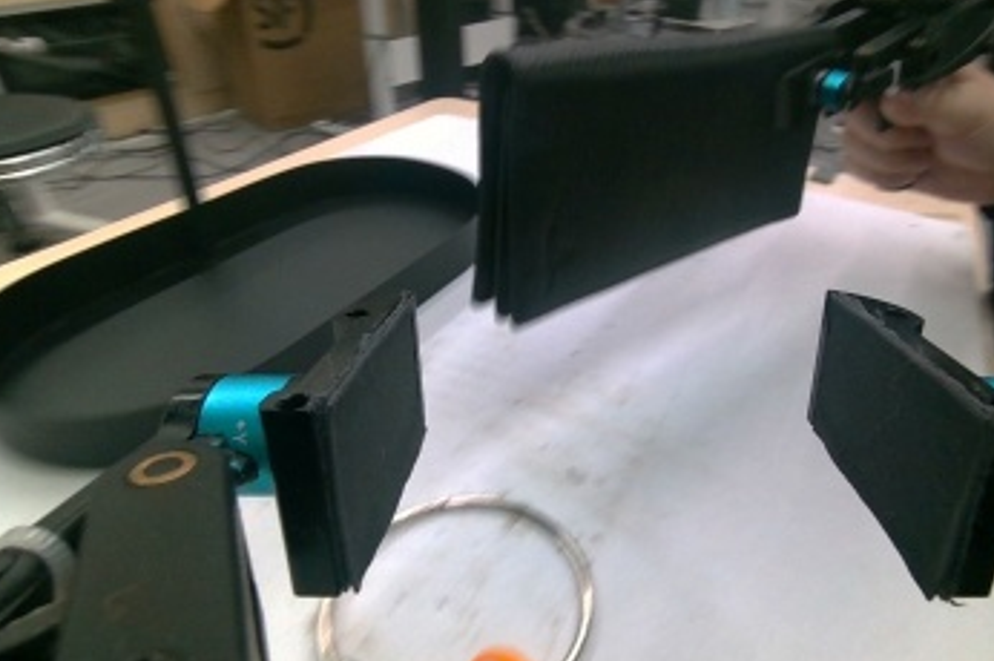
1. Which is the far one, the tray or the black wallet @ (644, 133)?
tray
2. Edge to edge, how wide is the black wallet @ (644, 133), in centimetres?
9.0
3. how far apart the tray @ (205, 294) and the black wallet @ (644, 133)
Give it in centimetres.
27.2
